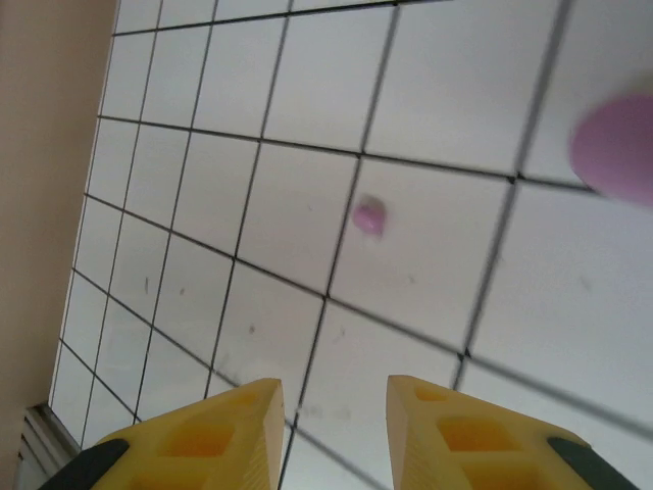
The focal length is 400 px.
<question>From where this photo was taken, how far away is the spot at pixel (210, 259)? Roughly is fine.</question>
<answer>359mm</answer>
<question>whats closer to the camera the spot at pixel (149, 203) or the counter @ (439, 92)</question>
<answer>the counter @ (439, 92)</answer>
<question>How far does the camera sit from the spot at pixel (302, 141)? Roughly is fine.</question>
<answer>301mm</answer>
